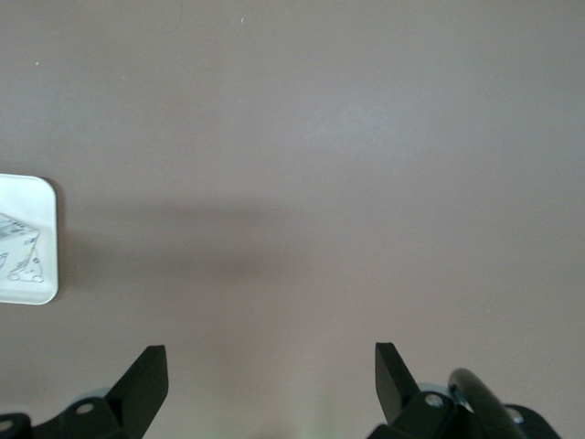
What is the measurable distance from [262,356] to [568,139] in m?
0.628

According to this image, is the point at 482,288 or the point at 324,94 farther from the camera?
the point at 482,288

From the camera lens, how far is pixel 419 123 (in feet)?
1.847

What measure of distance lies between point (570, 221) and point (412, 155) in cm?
29.6

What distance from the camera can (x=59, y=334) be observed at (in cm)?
62.6

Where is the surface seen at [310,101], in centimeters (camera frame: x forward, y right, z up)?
(55.7, 2.5, 18.8)

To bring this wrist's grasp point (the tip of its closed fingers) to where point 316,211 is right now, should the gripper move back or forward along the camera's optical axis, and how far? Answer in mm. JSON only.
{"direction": "forward", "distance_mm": 424}

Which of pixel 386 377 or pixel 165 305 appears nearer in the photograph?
pixel 386 377

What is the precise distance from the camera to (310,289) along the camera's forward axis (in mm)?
611

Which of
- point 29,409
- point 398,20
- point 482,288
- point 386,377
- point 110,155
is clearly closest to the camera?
point 386,377

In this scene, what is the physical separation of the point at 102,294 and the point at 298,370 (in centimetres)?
37.1

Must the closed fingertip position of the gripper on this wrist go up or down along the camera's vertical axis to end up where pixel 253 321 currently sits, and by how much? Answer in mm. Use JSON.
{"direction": "down", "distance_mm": 117}

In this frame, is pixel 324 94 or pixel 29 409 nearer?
pixel 324 94

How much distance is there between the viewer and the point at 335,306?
61.6 centimetres

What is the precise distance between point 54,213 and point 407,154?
0.589 meters

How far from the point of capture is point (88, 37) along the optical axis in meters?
0.541

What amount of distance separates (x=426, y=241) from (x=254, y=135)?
33.5 centimetres

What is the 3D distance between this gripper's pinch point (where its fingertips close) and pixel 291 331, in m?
0.481

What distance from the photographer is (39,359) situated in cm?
63.5

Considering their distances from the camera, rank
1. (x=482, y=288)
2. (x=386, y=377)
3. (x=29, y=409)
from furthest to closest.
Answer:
(x=29, y=409) → (x=482, y=288) → (x=386, y=377)

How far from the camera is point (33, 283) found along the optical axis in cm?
60.3

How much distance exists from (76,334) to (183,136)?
1.322 feet

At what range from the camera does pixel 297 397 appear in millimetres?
648

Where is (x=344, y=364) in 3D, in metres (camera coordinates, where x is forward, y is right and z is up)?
(0.636, 0.089, -0.259)

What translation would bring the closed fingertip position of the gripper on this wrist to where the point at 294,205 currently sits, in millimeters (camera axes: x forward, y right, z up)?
(422, 11, 86)

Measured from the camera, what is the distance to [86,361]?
2.086 feet

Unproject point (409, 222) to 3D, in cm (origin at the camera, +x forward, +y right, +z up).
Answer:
(59.1, 19.3, -0.3)
